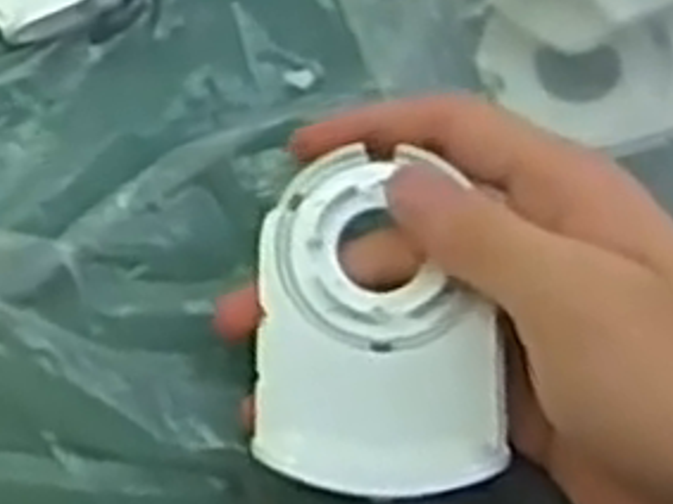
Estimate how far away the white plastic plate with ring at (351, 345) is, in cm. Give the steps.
Opposite edges: (365, 146), (365, 499)
Physical size ≈ 8.5 cm
Size in pixels = 499 - 146 = 353 px
Focal length ≈ 1590 px
Distance = focal length · physical size / size in pixels = 1590 · 8.5 / 353 = 38.3 cm
